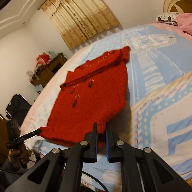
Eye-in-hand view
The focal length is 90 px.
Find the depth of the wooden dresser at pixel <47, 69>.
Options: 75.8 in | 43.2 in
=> 75.8 in
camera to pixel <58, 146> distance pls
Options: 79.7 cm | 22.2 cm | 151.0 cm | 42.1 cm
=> 22.2 cm
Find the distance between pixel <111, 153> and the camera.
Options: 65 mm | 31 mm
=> 65 mm
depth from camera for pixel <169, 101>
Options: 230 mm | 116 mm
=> 116 mm
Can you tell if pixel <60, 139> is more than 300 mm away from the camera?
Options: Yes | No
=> No
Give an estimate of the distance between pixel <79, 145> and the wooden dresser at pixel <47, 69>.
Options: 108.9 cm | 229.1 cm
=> 229.1 cm
